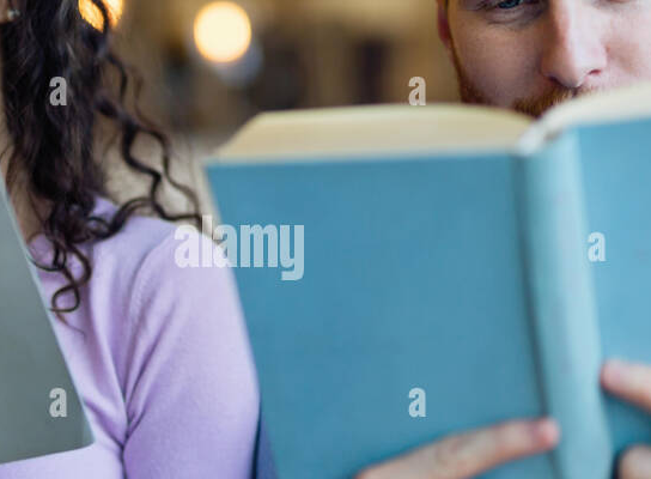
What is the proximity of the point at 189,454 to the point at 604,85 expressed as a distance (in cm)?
47

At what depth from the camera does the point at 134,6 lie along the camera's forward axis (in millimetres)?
5541

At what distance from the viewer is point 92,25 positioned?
1450mm

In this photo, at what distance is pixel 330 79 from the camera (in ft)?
18.8

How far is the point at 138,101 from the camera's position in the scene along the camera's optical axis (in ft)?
5.06

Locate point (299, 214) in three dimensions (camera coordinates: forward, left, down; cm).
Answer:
(76, 1, -1)

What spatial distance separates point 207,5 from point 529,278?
16.6ft

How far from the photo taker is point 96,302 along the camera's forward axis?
4.08 ft

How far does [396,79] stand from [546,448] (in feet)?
16.8

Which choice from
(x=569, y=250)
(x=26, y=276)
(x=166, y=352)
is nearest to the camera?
(x=569, y=250)

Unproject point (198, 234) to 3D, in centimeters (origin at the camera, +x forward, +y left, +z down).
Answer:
(132, 13, -1)

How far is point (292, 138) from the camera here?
29.9 inches

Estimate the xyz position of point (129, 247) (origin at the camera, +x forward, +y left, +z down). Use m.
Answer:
(1.28, 0.19, 0.01)

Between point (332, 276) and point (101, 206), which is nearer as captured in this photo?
point (332, 276)

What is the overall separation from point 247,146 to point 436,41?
5194 mm

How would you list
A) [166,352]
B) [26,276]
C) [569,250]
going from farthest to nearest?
[166,352], [26,276], [569,250]

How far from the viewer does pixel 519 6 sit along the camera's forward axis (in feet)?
3.63

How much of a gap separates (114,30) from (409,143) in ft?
2.90

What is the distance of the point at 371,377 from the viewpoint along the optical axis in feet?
2.58

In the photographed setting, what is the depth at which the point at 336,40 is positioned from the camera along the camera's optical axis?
573 cm

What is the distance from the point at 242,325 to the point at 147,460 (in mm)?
158

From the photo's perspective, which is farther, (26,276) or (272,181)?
(26,276)

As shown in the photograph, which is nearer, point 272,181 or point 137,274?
point 272,181
